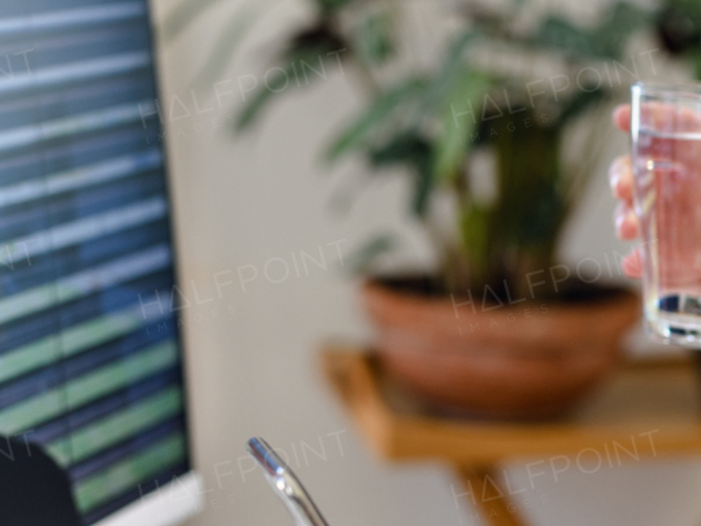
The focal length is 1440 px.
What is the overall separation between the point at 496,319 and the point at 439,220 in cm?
42

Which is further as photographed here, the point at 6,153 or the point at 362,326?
the point at 362,326

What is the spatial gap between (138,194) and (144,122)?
0.17ft

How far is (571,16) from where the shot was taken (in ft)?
6.96

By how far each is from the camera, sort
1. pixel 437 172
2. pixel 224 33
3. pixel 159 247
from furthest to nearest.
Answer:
pixel 224 33, pixel 437 172, pixel 159 247

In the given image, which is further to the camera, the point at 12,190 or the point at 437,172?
the point at 437,172

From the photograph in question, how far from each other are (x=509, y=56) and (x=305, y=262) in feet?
1.50

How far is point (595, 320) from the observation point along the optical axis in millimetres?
1819

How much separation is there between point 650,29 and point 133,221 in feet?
3.41

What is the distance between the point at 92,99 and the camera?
39.8 inches

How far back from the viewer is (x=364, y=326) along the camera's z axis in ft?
7.43

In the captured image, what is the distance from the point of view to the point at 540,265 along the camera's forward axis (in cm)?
191

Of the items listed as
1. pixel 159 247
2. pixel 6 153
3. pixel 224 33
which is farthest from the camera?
pixel 224 33

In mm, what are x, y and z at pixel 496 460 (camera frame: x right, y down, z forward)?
(186, 250, 1826)

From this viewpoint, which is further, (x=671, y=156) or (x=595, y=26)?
(x=595, y=26)

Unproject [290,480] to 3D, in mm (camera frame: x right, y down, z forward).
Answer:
(-30, 112, 751)

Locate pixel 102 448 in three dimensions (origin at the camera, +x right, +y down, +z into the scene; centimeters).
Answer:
(-17, 13, 102)

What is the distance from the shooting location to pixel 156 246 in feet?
3.56

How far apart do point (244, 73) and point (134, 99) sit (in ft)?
3.78

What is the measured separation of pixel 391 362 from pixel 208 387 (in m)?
0.47

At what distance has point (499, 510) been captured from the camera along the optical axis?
1.95 metres

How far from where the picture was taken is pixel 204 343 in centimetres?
229

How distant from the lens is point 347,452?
2323mm
